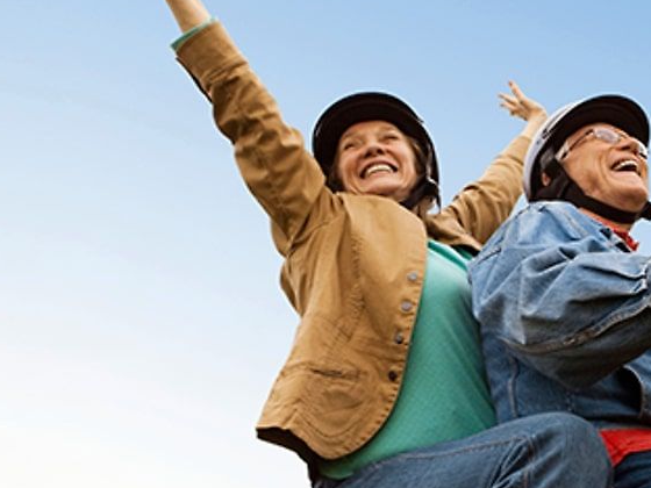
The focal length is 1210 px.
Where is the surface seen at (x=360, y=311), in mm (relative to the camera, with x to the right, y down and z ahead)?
(86, 166, 2935)

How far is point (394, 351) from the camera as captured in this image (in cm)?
283

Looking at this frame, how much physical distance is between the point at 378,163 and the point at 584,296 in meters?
1.39

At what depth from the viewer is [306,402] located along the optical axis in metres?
2.75

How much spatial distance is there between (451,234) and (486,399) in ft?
2.71

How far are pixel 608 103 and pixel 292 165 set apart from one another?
0.84 metres

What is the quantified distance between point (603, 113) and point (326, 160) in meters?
0.95

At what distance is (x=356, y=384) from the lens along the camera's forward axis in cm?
278

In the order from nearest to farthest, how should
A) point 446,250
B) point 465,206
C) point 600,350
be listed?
point 600,350 < point 446,250 < point 465,206

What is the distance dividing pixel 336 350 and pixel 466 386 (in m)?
0.32

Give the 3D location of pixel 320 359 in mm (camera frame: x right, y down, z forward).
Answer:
(-12, 272, 2829)

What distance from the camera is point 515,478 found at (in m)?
2.29

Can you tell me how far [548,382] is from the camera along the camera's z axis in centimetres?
259

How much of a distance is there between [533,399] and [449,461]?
256 mm

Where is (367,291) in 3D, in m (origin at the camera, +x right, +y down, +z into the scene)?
(0.10, 0.11, 2.94)

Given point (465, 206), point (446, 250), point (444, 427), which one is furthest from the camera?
point (465, 206)

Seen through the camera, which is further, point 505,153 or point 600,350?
point 505,153

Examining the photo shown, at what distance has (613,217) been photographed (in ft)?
9.60

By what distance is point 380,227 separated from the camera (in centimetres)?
314

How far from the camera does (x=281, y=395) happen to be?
2789mm

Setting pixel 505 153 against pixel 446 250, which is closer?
pixel 446 250

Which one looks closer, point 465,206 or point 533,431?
point 533,431

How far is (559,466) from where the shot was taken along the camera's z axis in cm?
225
